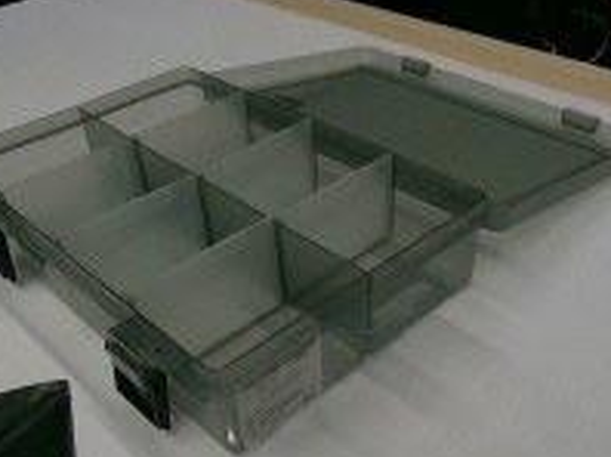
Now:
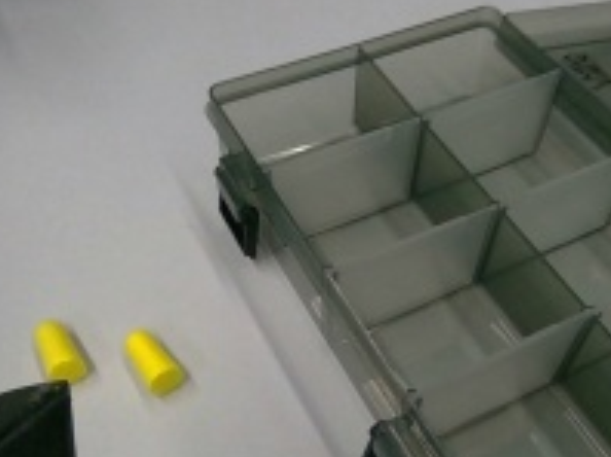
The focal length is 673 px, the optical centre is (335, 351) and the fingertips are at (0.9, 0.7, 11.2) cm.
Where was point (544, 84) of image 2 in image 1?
[234, 104]
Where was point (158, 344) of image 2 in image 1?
out of view
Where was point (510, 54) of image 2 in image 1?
[211, 94]
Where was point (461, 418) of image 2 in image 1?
[206, 341]
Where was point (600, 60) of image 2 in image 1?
[293, 95]
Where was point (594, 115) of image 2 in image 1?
[282, 118]
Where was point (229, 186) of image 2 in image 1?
out of view
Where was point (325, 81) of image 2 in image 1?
[59, 138]
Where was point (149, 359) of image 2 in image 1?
out of view
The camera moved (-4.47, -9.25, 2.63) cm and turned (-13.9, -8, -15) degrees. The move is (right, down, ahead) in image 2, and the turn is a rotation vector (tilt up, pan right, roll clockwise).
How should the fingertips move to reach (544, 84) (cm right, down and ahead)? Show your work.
Match in image 1: (234, 104)
Lens distortion: small
Without the rotation = (234, 104) rotated by (13.9, 8, 15) degrees = (420, -109)
Disparity in y = -109 − 84 = -193 px
Pixels from centre = -109 − 351 = -460 px
Depth = (focal length × move down − pixels from centre × move ahead) / disparity = (673 × (-9.25) − (-460) × 2.63) / (-193) = (-6225.25 − (-1209.8)) / (-193) = -5015.45 / (-193) = 26.0 cm
Right of the camera = (x − centre x) × depth / focal length = (544 − 335) × 26.0 / 673 = 8.1 cm
Down from the camera = (y − centre y) × depth / focal length = (84 − 351) × 26.0 / 673 = -10.3 cm
Offset = (right, down, depth) − fingertips = (8.1, -10.3, 26.0) − (0.9, 0.7, 11.2) = (7.2, -11.0, 14.8) cm
Between the fingers? no
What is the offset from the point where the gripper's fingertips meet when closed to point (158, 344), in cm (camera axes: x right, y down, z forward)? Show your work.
Match in image 1: out of view, so can't triangulate
Depth ≈ 23.2 cm
Right of the camera = (x − centre x) × depth / focal length = (158 − 335) × 23.2 / 673 = -6.1 cm
Down from the camera = (y − centre y) × depth / focal length = (344 − 351) × 23.2 / 673 = -0.2 cm
Offset = (right, down, depth) − fingertips = (-6.1, -0.2, 23.2) − (0.9, 0.7, 11.2) = (-7.0, -0.9, 12.0) cm
Between the fingers? no
